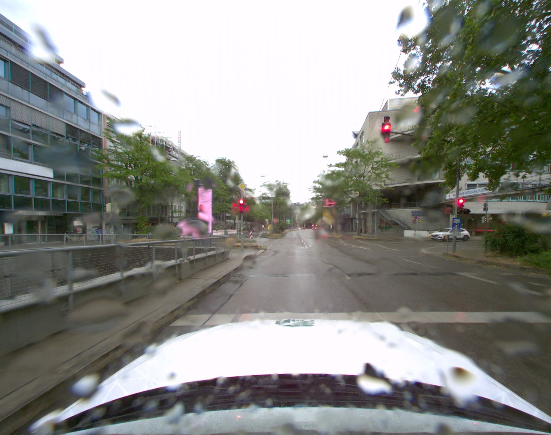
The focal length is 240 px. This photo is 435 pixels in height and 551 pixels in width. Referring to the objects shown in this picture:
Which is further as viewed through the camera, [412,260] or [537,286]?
[412,260]

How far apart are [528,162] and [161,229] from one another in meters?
37.1

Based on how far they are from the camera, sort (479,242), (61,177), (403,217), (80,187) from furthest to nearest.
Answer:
1. (403,217)
2. (80,187)
3. (61,177)
4. (479,242)

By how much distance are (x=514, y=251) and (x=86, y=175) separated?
37615mm

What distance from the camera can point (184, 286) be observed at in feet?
20.0

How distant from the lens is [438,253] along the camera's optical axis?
13.1 m

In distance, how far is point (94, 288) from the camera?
4.01 meters

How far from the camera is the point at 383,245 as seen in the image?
21358 mm

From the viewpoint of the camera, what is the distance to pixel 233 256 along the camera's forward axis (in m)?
12.0

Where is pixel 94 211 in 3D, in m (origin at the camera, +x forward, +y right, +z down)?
(29.79, -21.32, -0.60)

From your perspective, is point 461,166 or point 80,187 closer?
point 461,166

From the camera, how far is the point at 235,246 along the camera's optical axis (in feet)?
59.7

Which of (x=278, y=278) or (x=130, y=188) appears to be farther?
(x=130, y=188)

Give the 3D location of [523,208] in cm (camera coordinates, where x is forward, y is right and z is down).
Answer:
(3148, 3538, -135)

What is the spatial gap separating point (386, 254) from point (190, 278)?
1152cm

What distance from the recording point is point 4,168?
20858mm

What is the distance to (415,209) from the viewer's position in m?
38.1

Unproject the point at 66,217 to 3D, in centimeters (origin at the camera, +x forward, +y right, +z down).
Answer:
(2667, -2183, 8)

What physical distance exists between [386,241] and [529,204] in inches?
940

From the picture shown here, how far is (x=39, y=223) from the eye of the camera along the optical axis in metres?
23.8

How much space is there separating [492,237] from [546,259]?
325cm

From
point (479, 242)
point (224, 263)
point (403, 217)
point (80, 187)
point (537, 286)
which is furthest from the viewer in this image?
point (403, 217)

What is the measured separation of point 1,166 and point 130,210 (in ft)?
52.2
